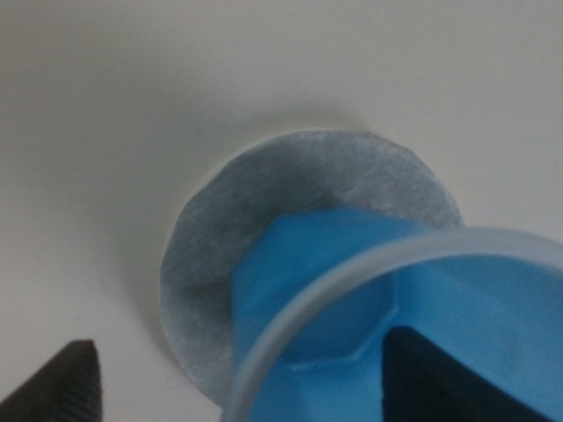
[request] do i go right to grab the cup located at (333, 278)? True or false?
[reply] True
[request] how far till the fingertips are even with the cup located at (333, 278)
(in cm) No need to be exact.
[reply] 4 centimetres
